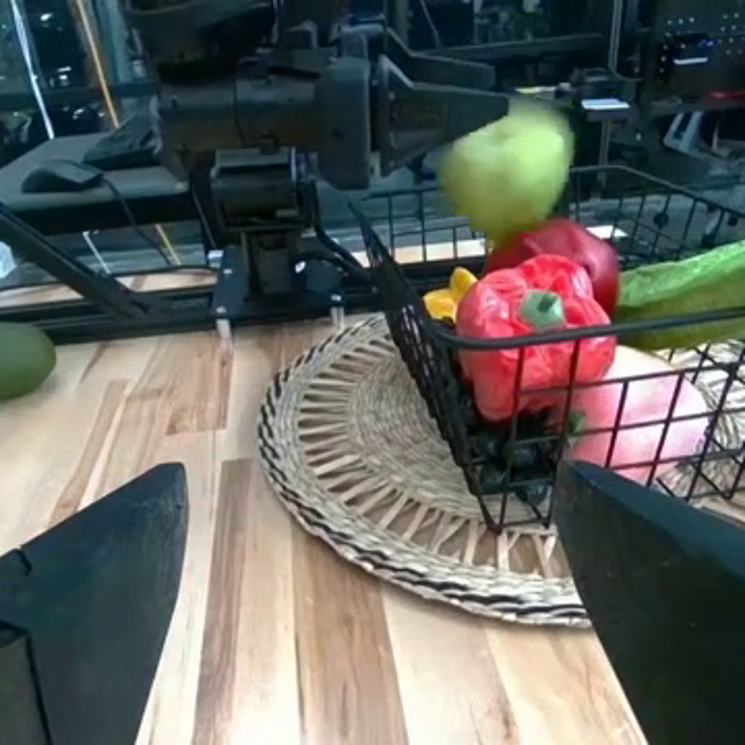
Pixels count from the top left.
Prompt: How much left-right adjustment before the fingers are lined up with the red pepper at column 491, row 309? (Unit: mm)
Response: 70 to the right

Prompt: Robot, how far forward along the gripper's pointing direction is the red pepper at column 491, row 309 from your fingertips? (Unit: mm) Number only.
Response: 207

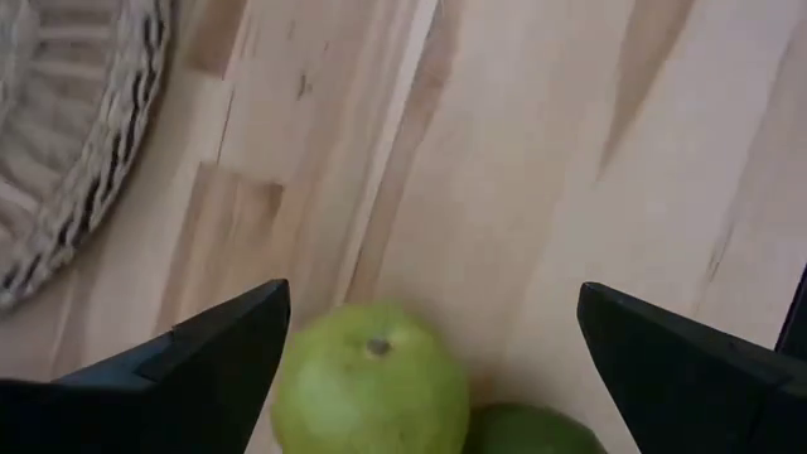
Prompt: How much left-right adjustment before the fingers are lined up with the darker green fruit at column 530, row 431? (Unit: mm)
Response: 44 to the right

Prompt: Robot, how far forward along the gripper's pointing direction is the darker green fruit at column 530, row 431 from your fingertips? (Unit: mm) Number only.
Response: 40

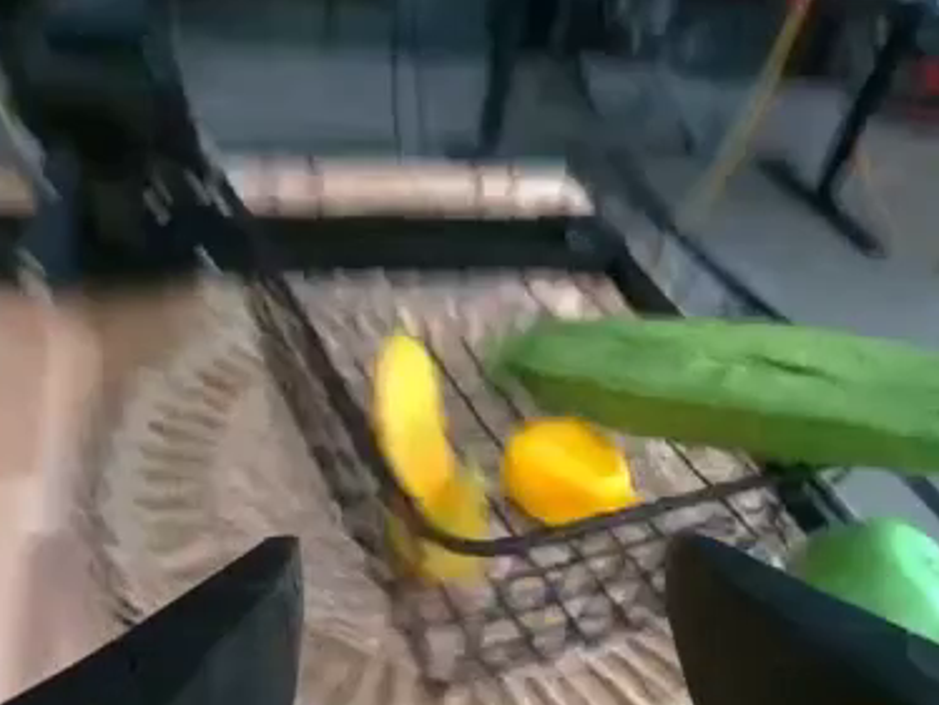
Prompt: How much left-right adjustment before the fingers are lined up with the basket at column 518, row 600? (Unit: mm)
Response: 35 to the right

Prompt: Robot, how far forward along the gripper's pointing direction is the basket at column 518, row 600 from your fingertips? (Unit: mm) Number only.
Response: 234

